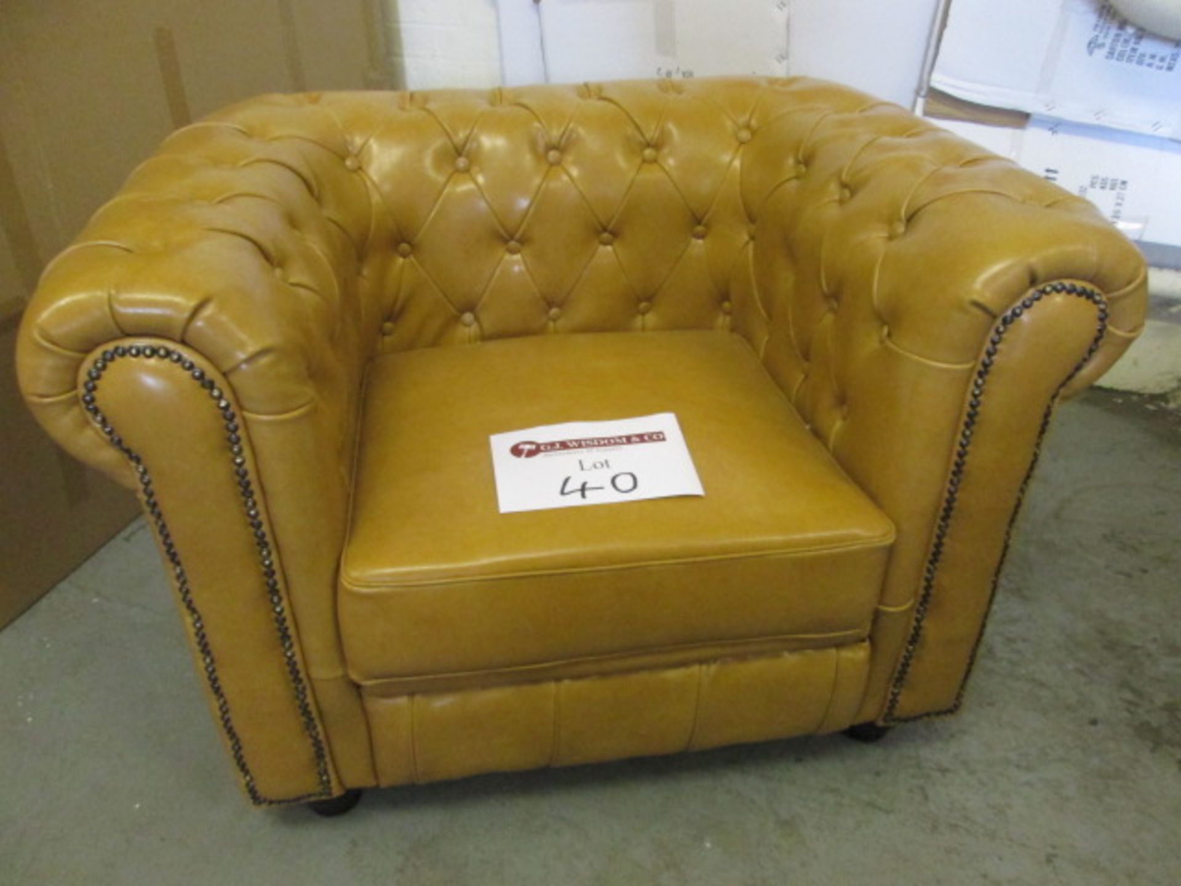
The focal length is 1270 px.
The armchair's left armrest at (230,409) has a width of 0.3 m.
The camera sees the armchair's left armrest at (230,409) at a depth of 1.1 m.
